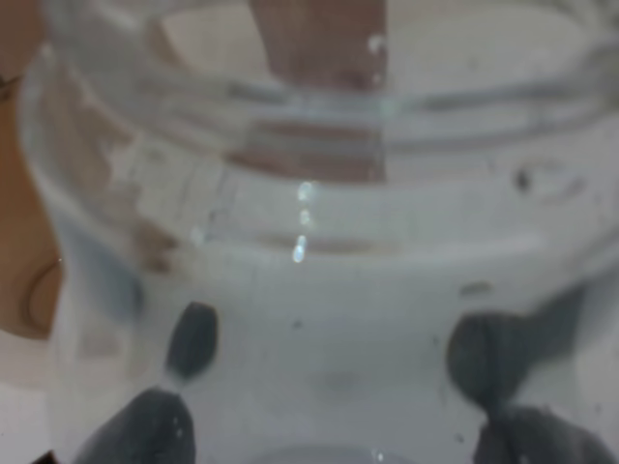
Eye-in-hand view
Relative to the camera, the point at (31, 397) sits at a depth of 18 cm.
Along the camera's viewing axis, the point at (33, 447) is 17 cm out.
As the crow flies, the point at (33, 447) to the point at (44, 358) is 3 cm.
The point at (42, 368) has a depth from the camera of 19 cm.
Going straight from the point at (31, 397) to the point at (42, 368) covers 1 cm.
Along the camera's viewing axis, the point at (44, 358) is 19 cm out.
